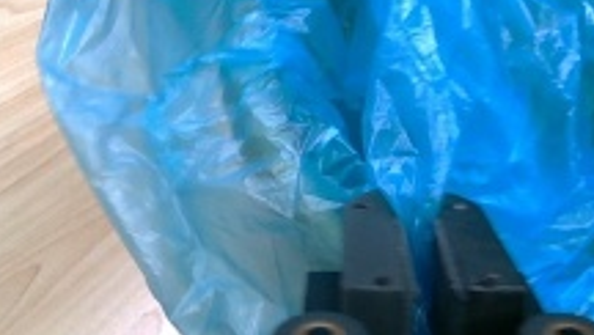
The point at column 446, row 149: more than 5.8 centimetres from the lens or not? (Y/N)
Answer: Y
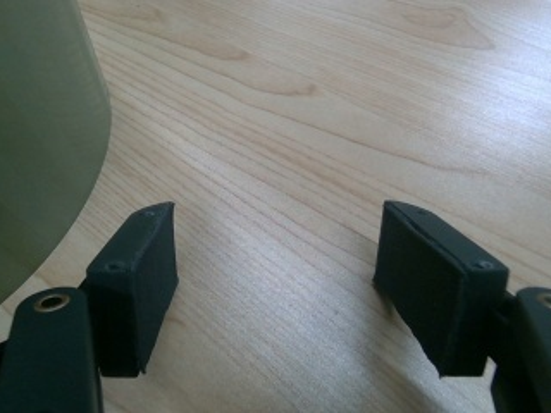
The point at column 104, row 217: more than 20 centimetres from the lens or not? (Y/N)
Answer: N
